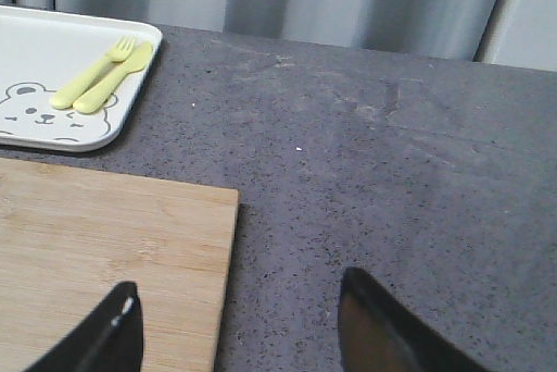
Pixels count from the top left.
Operator: Distance the end effector must still advance to draw level with the wooden cutting board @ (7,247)? (Unit: meters) No need to be exact. Tell me briefly.
Robot: Looks like 0.20 m.
Operator: Whether the wooden cutting board is to the gripper's right. Write 1 for yes and 0 for no.
Robot: 0
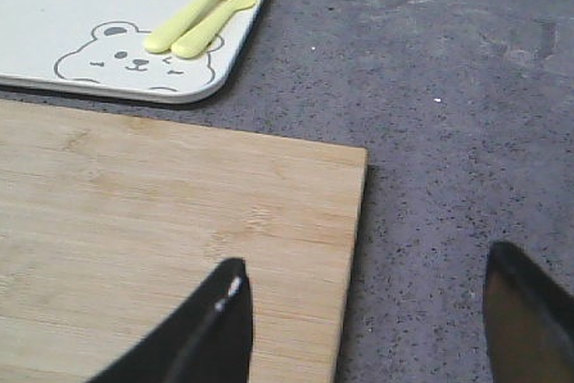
Operator: Distance the end effector must still advance to draw level with the wooden cutting board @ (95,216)? (Unit: meters) No need to be exact. Tell me briefly.
Robot: Looks like 0.20 m.
Operator: Whether the wooden cutting board is to the gripper's right. Write 1 for yes and 0 for no.
Robot: 0
